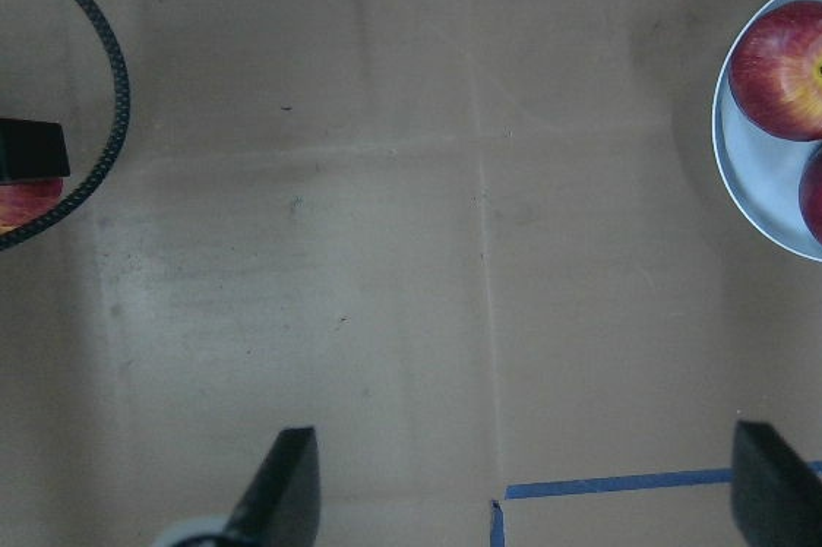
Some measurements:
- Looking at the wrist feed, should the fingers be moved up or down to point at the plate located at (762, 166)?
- Up.
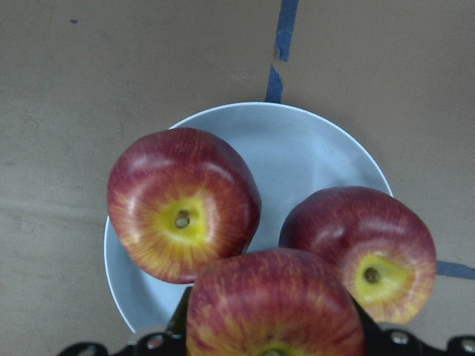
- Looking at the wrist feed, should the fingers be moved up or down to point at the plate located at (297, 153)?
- Up.
